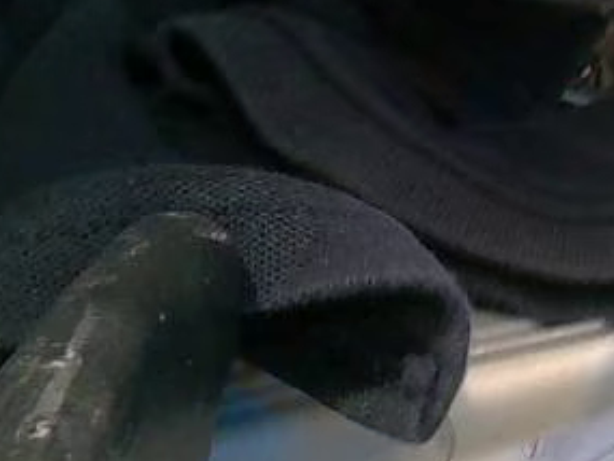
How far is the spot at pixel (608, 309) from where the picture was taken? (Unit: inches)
6 inches or so.
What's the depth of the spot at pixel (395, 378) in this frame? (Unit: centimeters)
Maybe 12 centimeters.
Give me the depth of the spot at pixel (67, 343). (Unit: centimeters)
Approximately 7 centimeters.
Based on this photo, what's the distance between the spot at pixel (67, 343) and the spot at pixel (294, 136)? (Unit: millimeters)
Just about 103 millimeters.
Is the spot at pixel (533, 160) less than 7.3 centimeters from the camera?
no
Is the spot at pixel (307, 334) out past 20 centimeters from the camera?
no
